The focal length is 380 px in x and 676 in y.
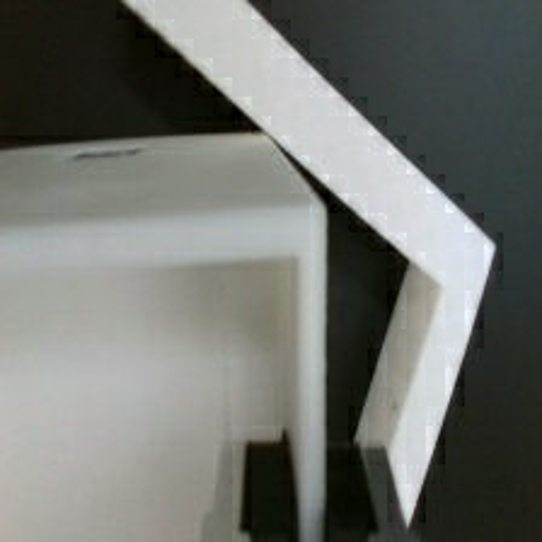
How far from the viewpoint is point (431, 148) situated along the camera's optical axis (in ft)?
0.634

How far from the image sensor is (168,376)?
13.8cm

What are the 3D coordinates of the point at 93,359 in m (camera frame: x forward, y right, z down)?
(0.135, -0.064, 0.018)

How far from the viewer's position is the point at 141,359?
137 mm

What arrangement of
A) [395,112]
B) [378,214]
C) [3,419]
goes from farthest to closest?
[395,112], [378,214], [3,419]

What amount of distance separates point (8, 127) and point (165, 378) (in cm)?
9.7

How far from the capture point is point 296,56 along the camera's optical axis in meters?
0.148

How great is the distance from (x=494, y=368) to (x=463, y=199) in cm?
6.0

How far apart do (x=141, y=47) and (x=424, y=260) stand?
13.5cm

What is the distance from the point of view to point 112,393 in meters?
0.137

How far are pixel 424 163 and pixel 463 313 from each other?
0.046 metres

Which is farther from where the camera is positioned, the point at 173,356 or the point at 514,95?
the point at 514,95

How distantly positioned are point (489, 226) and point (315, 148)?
0.111 m

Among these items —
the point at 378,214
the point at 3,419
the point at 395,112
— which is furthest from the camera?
the point at 395,112

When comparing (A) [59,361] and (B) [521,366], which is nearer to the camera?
(A) [59,361]

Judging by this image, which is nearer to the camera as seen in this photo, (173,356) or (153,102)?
(173,356)

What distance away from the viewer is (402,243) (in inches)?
6.52

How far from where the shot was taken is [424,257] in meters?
0.168

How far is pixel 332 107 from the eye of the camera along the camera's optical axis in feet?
0.501

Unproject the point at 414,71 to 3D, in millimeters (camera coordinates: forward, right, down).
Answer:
(187, 68, -54)

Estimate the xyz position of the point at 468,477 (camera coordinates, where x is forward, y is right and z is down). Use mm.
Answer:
(222, 112, 69)

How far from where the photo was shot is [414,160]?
7.59 inches
